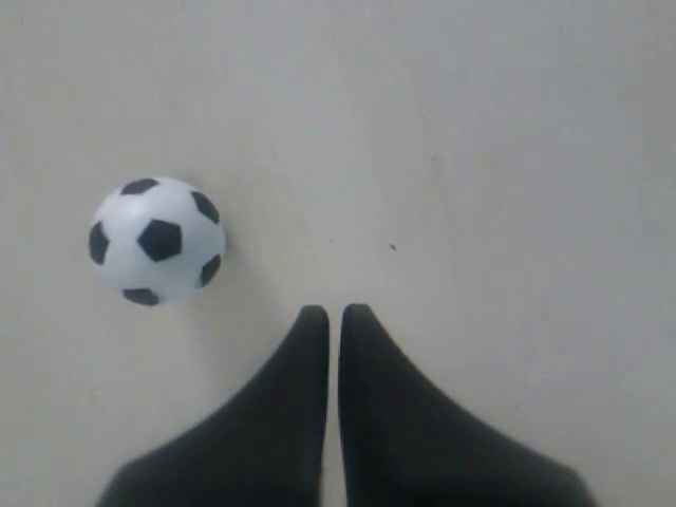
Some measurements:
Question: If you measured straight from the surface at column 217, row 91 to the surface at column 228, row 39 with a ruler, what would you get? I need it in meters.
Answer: 0.014 m.

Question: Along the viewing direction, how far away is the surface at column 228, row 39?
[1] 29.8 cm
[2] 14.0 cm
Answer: [2]

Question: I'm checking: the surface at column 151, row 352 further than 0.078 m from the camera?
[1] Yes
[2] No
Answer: [1]

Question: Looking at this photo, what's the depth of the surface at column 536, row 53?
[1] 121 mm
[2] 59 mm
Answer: [1]

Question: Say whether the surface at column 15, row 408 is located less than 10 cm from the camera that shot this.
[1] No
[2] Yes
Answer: [1]

